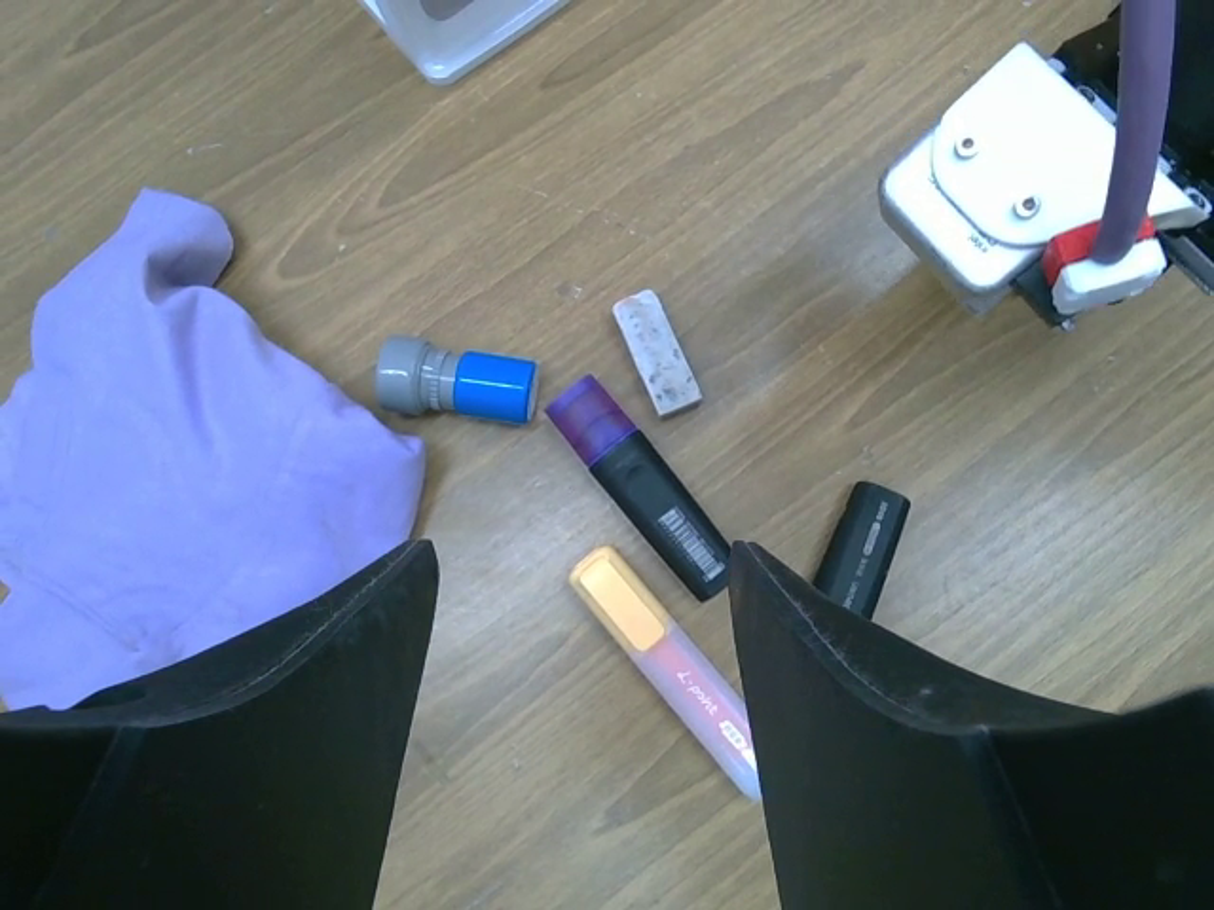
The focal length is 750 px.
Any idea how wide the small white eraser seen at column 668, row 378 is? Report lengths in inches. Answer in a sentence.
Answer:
Width-wise, the small white eraser seen at column 668, row 378 comes in at 0.8 in.
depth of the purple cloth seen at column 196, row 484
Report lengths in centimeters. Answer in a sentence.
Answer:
From the viewpoint of this photo, the purple cloth seen at column 196, row 484 is 29.4 cm away.
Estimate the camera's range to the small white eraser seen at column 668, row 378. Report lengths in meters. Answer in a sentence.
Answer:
The distance from the camera to the small white eraser seen at column 668, row 378 is 0.317 m.
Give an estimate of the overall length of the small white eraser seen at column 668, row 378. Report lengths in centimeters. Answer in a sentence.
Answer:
The longest measurement of the small white eraser seen at column 668, row 378 is around 5.4 cm.
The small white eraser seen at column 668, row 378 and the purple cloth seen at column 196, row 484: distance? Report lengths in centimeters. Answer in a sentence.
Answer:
From the small white eraser seen at column 668, row 378 to the purple cloth seen at column 196, row 484 it is 19.6 cm.
